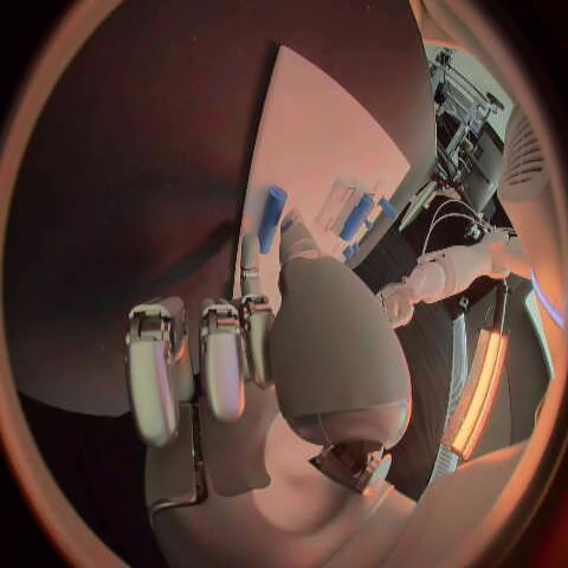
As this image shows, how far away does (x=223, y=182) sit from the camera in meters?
0.095

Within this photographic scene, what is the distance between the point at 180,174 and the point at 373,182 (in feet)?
0.843

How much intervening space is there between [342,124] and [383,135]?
0.293 feet

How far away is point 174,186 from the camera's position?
0.074 meters

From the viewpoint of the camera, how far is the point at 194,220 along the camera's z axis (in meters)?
0.100

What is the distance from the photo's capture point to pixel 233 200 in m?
0.110

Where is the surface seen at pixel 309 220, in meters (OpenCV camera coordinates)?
(0.034, -0.059, 0.184)

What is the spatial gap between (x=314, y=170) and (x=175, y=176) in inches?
4.43

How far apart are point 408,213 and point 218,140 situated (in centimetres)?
189.9

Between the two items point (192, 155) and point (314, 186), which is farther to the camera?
point (314, 186)

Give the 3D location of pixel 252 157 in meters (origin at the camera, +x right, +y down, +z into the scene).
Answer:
(-0.019, -0.067, 0.095)

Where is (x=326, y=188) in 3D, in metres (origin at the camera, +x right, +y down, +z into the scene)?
(0.049, -0.082, 0.159)

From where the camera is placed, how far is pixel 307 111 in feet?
0.283

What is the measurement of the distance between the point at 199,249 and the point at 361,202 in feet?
0.619

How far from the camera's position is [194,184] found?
3.25 inches

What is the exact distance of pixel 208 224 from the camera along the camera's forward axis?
0.362 ft

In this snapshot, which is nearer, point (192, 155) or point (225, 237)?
point (192, 155)

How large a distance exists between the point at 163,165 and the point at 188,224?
40mm

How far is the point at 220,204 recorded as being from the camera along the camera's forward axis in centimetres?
10.5

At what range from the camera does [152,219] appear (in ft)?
0.251

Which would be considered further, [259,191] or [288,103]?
[259,191]
